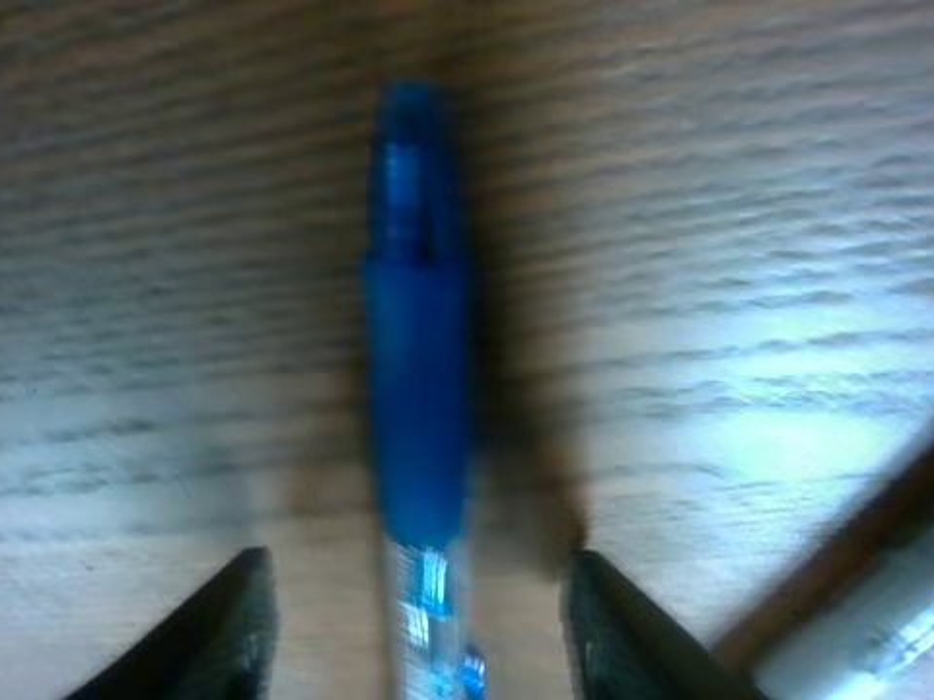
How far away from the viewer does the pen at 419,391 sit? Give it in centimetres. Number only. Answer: 7.3
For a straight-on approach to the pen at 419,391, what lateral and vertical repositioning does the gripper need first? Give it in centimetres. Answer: left: 0.0; up: 3.6
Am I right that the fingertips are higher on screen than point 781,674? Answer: yes
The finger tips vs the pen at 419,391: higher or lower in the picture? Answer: lower
